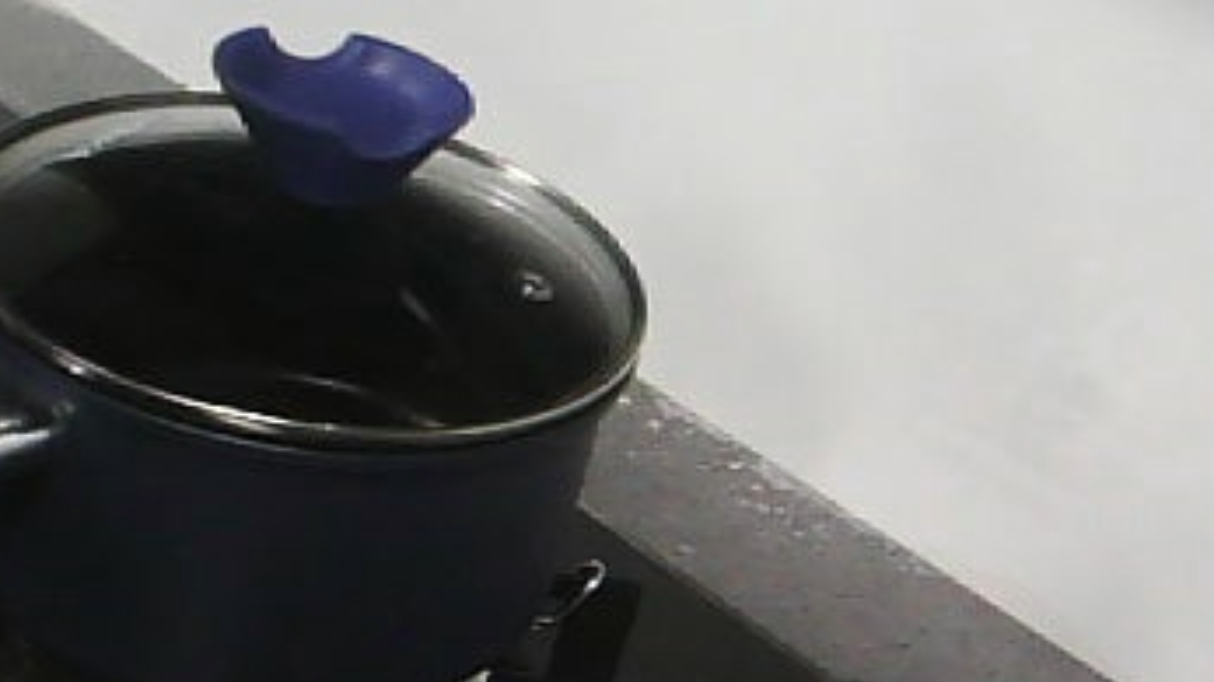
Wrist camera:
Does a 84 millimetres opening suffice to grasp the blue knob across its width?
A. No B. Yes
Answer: B
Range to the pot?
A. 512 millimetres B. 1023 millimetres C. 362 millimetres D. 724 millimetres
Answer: C
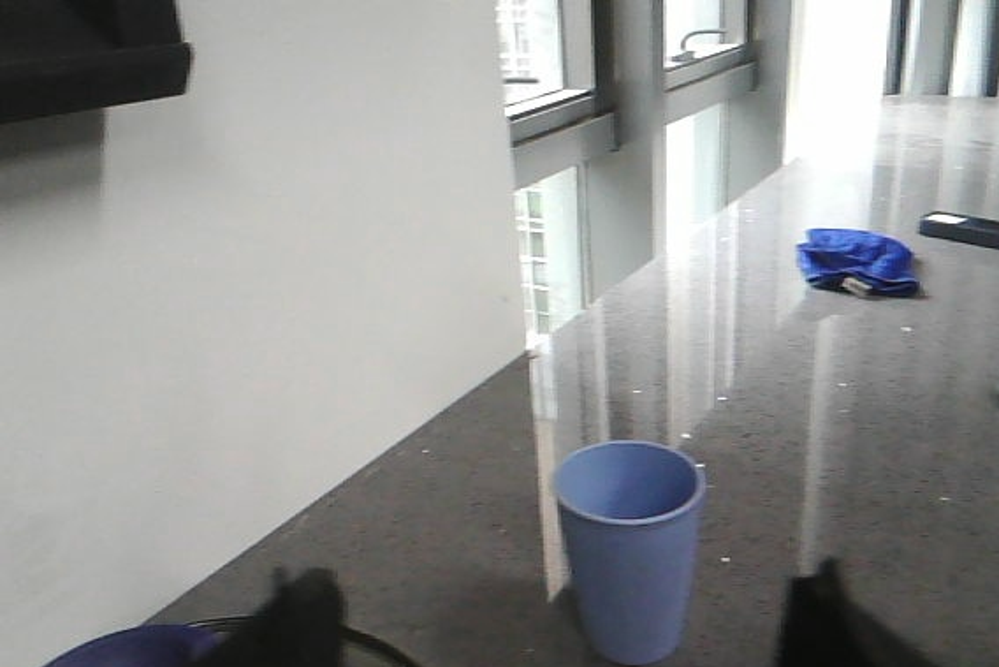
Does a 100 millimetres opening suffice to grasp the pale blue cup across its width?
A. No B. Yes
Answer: B
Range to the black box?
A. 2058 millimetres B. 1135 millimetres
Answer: B
